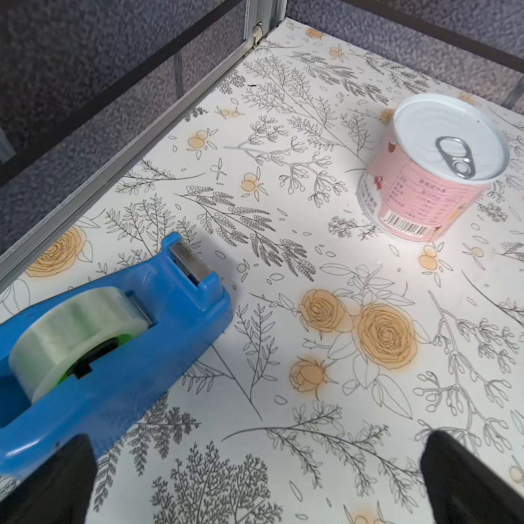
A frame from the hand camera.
Question: In the gripper's own coordinates, how far up or down is the pink-and-white can @ (442, 155) from its approach axis? In cm, please.
Answer: Up 4.7 centimeters

Question: Along the tool's pointing axis, how far past the tip is the pink-and-white can @ (442, 155)? In cm, please.
Answer: 14.7 centimeters

Question: Does the end effector need a leftward or rightward shift to align with the pink-and-white can @ (442, 155)?
Answer: Right

Question: What's the camera's distance to the blue tape dispenser @ (75, 365)? In cm, please.
Answer: 13.5 centimeters

Question: How far is the blue tape dispenser @ (75, 365) displaced sideways from the gripper fingers? In cm, please.
Answer: Left 7.2 centimeters

